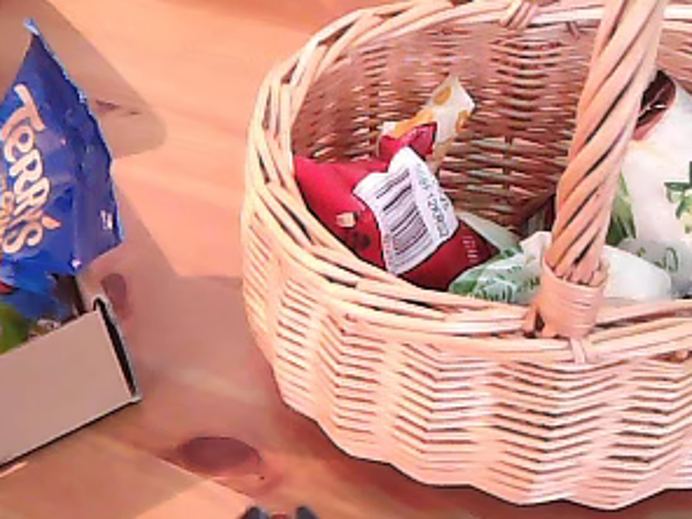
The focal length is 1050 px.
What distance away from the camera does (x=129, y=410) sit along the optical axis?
0.443 m

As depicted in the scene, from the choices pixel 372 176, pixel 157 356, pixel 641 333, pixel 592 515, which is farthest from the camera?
pixel 157 356

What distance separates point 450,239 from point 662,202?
79 millimetres

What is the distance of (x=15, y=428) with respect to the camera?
399mm

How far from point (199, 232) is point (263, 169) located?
15.4 cm

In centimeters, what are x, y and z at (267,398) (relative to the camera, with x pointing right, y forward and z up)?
(-3.3, 44.3, -5.9)

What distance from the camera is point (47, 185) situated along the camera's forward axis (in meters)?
0.402

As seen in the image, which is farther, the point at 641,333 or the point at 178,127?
the point at 178,127

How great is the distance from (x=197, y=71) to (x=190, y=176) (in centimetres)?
8.5

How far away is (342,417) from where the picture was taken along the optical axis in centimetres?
37.3

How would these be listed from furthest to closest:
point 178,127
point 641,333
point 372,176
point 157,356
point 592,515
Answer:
point 178,127, point 157,356, point 592,515, point 372,176, point 641,333

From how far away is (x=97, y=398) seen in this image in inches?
16.66

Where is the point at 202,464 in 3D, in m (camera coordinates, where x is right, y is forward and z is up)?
(-0.058, 0.423, -0.083)

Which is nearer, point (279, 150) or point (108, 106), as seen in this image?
point (279, 150)

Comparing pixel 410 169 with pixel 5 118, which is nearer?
pixel 410 169

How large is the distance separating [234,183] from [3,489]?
0.194 meters

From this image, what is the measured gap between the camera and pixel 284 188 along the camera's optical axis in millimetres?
357

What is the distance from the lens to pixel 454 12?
1.374 feet

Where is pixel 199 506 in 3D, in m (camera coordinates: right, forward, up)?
(-0.058, 0.411, -0.098)

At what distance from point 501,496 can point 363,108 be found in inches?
6.52

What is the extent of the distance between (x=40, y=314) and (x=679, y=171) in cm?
25.0

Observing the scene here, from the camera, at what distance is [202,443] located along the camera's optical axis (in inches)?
16.94

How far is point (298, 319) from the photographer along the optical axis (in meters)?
0.356
